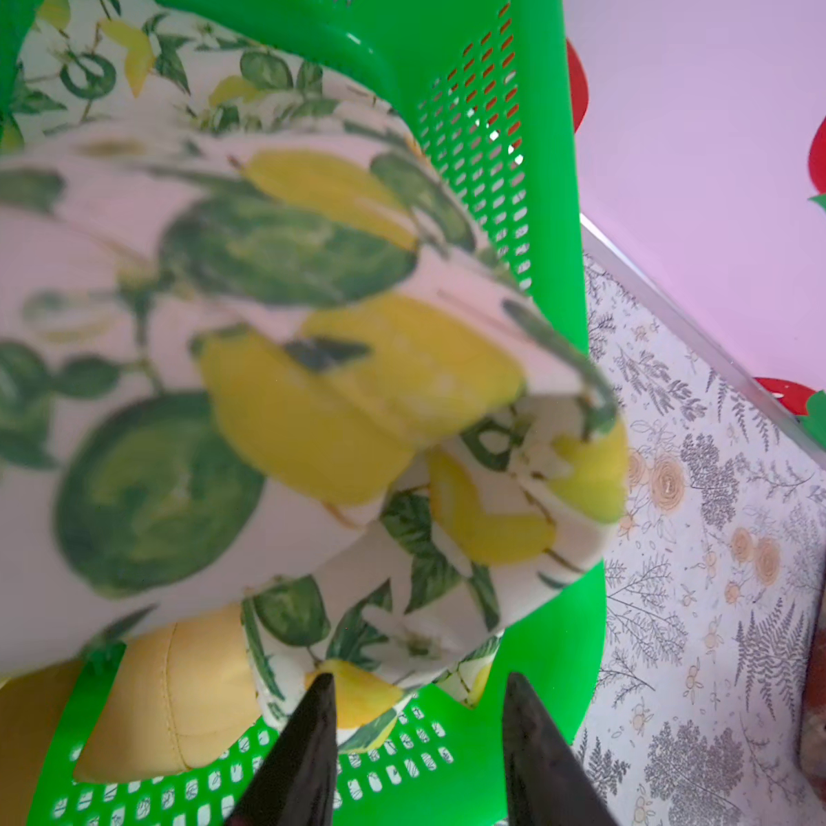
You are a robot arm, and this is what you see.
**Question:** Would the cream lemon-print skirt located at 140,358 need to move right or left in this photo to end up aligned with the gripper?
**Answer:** right

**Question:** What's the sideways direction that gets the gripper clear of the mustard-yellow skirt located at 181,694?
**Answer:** right

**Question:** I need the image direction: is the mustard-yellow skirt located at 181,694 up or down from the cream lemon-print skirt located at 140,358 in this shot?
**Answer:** down

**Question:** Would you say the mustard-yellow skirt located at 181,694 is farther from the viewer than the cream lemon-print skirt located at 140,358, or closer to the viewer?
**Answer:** farther

